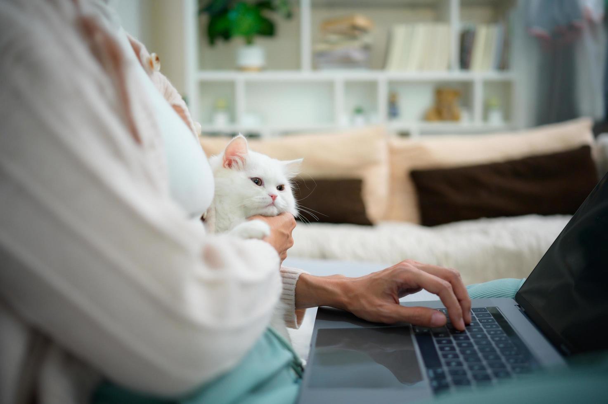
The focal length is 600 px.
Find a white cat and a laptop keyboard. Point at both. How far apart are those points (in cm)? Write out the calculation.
White cat: at (250, 197), depth ~ 75.6 cm
Laptop keyboard: at (473, 352), depth ~ 56.5 cm
Offset in the image plane ~ 27.1 cm
Depth offset = 75.6 - 56.5 = 19.1 cm
Total distance = sqrt(offset in the image plane**2 + depth offset**2) = sqrt(27.1**2 + 19.1**2) = 33.2 cm
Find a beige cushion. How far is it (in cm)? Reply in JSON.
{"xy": [470, 156], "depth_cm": 139.9}
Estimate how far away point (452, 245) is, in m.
1.16
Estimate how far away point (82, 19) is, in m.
0.48
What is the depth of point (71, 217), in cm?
45.3
